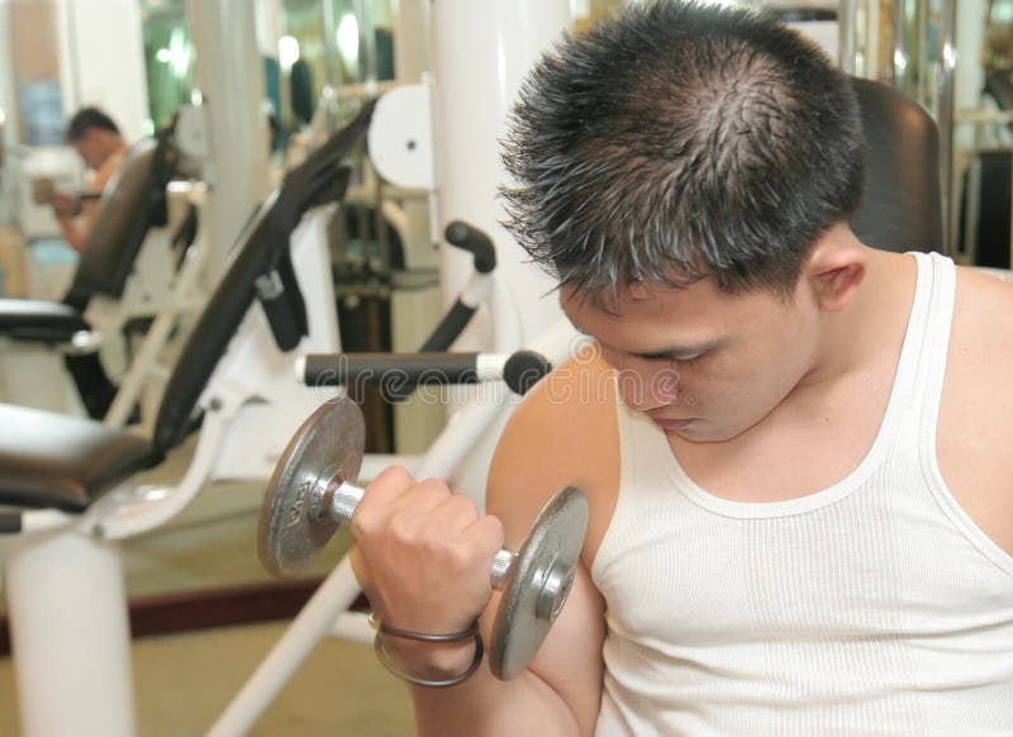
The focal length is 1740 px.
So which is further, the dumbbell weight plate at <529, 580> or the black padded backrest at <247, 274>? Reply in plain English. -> Given the dumbbell weight plate at <529, 580> and the black padded backrest at <247, 274>, the farther one from the lens is the black padded backrest.
